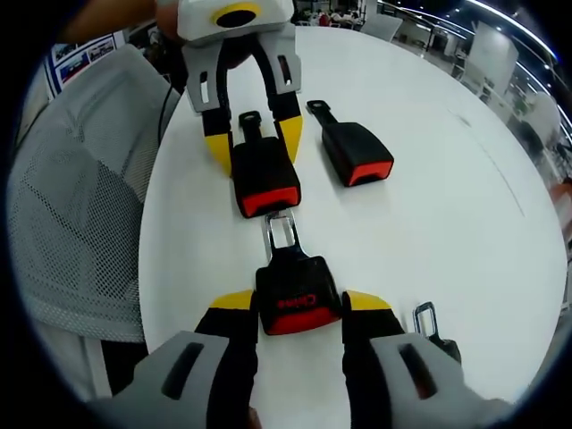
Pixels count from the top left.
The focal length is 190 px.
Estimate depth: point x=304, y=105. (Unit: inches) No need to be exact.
10

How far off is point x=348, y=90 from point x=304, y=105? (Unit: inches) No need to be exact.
4

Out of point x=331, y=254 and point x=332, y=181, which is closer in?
point x=331, y=254

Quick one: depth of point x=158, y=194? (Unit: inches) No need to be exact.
7

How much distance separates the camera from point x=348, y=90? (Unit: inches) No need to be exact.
11

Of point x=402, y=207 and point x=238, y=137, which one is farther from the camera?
point x=238, y=137

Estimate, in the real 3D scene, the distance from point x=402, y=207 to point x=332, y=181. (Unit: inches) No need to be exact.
3

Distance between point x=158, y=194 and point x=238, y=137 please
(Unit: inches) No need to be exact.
5

